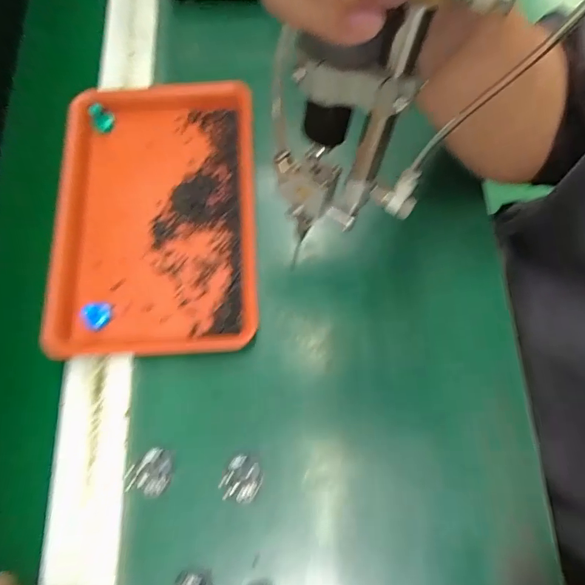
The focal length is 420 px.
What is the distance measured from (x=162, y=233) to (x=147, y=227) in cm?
1.6

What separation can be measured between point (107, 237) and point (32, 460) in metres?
0.410

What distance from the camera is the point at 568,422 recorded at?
0.899 feet

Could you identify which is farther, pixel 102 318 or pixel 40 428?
pixel 40 428

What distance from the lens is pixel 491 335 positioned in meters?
0.364

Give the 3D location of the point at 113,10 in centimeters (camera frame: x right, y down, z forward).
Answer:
(-17.3, -27.2, 40.4)

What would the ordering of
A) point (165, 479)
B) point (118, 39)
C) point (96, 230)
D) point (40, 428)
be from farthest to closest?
1. point (40, 428)
2. point (118, 39)
3. point (96, 230)
4. point (165, 479)

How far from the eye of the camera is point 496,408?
0.342 meters

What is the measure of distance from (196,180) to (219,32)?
16.9 cm

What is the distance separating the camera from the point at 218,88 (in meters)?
0.369

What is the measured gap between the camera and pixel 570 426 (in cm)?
27.3

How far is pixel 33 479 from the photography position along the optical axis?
1.845 ft

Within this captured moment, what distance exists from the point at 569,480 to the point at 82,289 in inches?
14.84

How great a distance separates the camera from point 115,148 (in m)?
0.376

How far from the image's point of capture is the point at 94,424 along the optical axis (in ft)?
1.014

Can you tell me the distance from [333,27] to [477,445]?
0.313m

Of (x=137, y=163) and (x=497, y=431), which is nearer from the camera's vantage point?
(x=497, y=431)

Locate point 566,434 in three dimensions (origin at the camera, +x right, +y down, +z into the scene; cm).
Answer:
(18.0, 9.3, 27.5)

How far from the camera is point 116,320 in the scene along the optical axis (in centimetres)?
32.9

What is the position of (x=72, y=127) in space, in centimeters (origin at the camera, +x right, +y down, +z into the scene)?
(-19.2, -14.4, 36.6)

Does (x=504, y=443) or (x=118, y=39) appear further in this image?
(x=118, y=39)

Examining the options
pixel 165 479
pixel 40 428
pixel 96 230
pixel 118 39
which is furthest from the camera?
pixel 40 428
